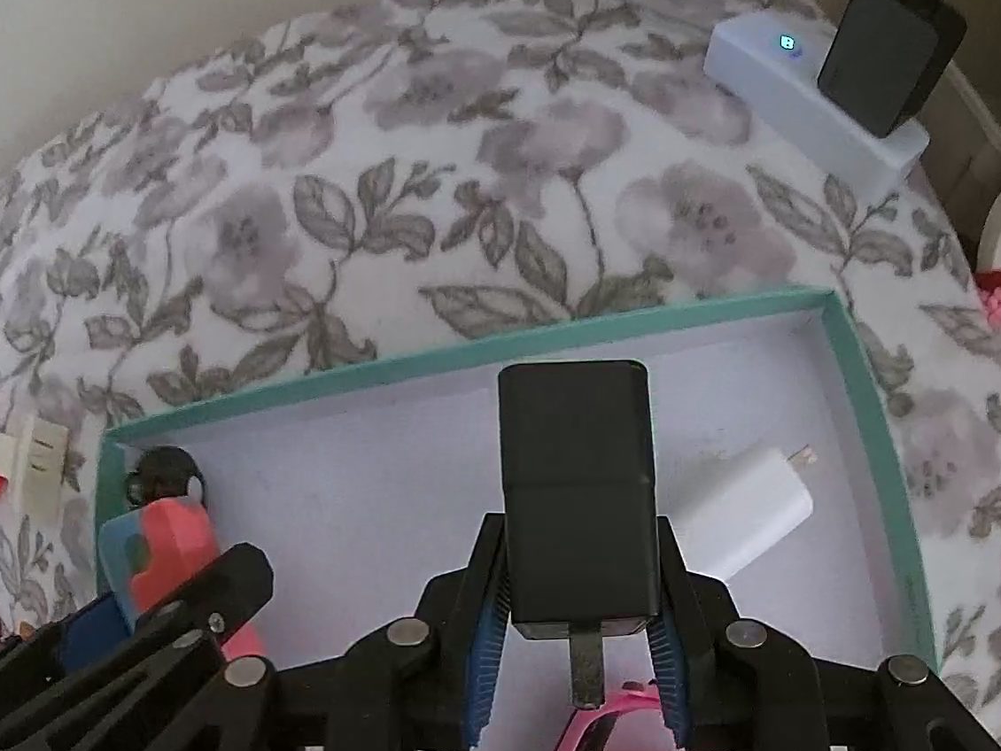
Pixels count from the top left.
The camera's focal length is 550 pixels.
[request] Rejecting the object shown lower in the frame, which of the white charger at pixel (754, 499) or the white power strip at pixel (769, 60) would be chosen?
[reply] the white power strip
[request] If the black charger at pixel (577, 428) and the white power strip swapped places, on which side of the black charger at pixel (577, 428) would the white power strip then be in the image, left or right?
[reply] left
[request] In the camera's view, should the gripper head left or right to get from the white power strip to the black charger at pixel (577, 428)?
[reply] left
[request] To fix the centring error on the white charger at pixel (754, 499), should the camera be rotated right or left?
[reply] right
